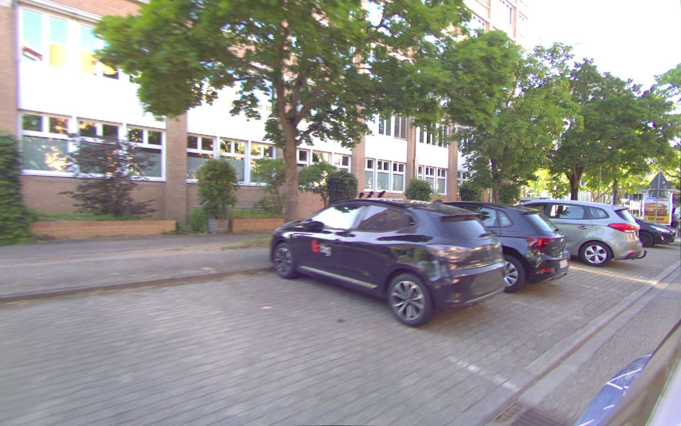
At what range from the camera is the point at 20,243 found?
8138 millimetres

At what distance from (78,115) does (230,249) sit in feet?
32.8

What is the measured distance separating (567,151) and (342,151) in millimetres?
14057

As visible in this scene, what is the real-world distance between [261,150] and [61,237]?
10470 mm

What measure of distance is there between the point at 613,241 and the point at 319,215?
7.70m

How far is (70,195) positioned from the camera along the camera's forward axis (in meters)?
13.2

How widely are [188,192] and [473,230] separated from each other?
46.9ft

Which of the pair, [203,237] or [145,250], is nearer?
[145,250]

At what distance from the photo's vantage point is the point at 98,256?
686cm

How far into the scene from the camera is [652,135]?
20.6m

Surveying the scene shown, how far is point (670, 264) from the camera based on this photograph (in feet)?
30.5

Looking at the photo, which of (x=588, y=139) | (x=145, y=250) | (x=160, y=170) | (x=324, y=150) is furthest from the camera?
(x=588, y=139)

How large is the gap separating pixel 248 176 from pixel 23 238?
33.7ft

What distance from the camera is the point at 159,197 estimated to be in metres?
15.1

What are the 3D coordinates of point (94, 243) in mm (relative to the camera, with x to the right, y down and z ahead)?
(-5879, 806, 8558)

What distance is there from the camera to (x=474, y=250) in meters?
4.07

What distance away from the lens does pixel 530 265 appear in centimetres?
566

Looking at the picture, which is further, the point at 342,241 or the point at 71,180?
the point at 71,180

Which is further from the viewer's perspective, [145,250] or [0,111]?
[0,111]

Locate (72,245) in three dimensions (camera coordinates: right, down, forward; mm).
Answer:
(-6105, 817, 8152)

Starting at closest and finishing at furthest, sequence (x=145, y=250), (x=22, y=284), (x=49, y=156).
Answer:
1. (x=22, y=284)
2. (x=145, y=250)
3. (x=49, y=156)

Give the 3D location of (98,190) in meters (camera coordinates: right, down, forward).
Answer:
(-7.44, -0.57, 11.04)

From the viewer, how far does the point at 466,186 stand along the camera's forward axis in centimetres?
2204
